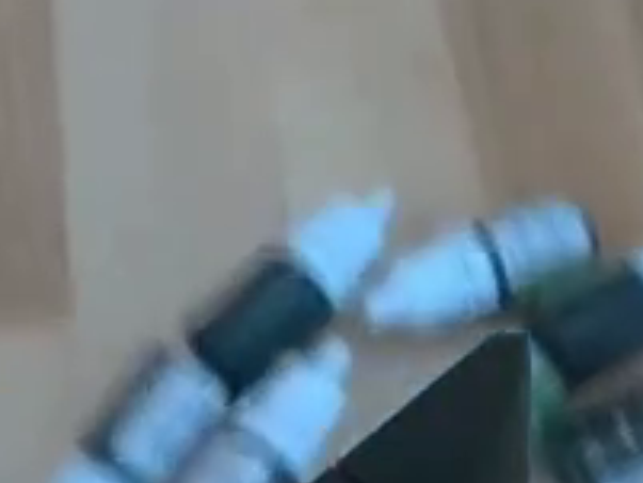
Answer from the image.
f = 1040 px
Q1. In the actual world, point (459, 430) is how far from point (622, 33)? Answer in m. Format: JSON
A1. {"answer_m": 0.192}

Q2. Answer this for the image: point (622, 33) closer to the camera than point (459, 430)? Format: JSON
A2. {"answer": false}

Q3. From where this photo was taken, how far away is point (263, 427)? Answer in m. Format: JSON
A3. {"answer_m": 0.194}

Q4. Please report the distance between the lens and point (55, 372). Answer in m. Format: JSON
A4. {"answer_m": 0.217}

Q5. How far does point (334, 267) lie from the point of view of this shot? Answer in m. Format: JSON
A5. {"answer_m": 0.209}

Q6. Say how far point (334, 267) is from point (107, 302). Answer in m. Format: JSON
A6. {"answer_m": 0.047}

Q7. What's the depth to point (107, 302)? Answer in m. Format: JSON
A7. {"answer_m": 0.223}

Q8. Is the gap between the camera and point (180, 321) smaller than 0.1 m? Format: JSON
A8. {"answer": false}

